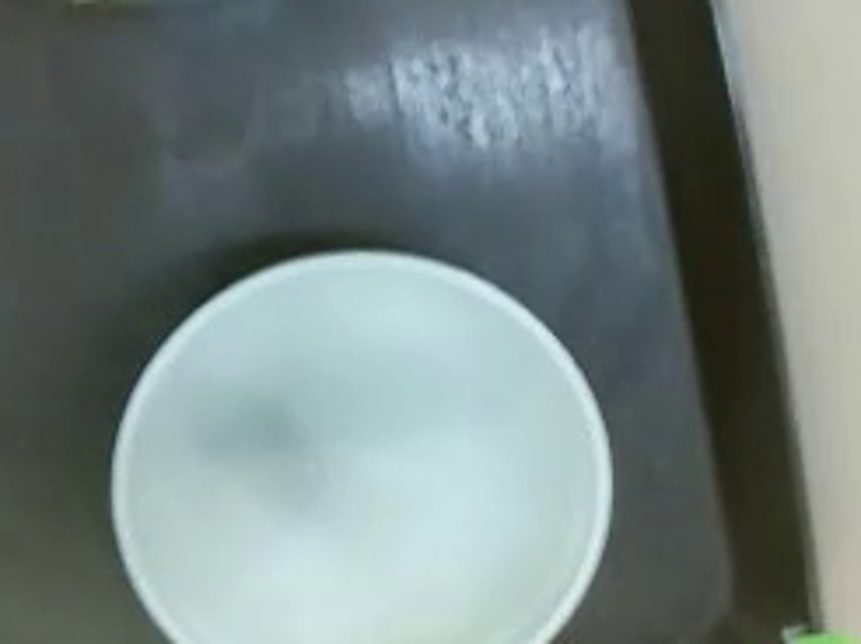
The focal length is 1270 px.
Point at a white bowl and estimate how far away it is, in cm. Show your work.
Position in the image: (362, 484)
Edge pixels: (113, 486), (610, 486)
Span in the image = 610 - 113 = 497 px
Physical span ≈ 13.4 cm
Depth = focal length * physical span / span in the image = 1270 * 13.4 / 497 = 34.2 cm
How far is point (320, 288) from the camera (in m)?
0.334
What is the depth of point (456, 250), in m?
0.342
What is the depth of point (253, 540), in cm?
34.3
